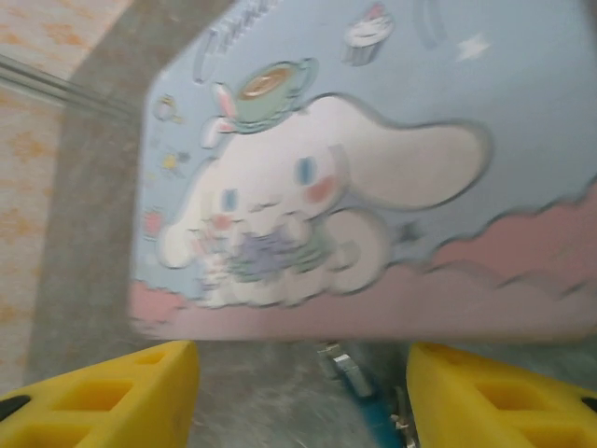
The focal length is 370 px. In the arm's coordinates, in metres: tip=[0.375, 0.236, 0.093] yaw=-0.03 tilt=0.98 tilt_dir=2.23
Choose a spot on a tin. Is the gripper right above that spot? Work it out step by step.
Tin: at (373, 168)
Going straight down, the gripper lands at: (309, 357)
Offset right in the picture ≈ 0.023 m
Offset up in the picture ≈ 0.046 m
Picture right, in the arm's axes = (cos(yaw), sin(yaw)) = (cos(-0.03), sin(-0.03)) = (1.000, -0.030)
Picture up, in the arm's axes = (-sin(yaw), cos(yaw)) = (0.030, 1.000)
Move = offset right · picture right + offset up · picture up = 0.023 · (1.000, -0.030) + 0.046 · (0.030, 1.000) = (0.024, 0.045) m
New position = tip + move = (0.375, 0.236) + (0.024, 0.045) = (0.399, 0.281) m
Length of the move = √(0.024² + 0.045²) = 0.051 m
Lined up (within 0.02 m)? 0.051 ≥ 0.02, so no
